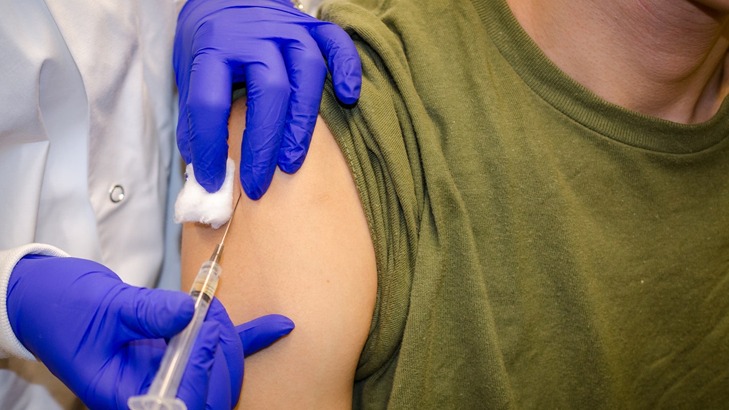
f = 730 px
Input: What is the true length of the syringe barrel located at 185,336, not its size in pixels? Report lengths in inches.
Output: 2.9 in end to end.
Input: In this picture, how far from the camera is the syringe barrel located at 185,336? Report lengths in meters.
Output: Roughly 0.342 m from the viewpoint.
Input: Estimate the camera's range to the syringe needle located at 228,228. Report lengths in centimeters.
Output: 38.7 cm, roughly.
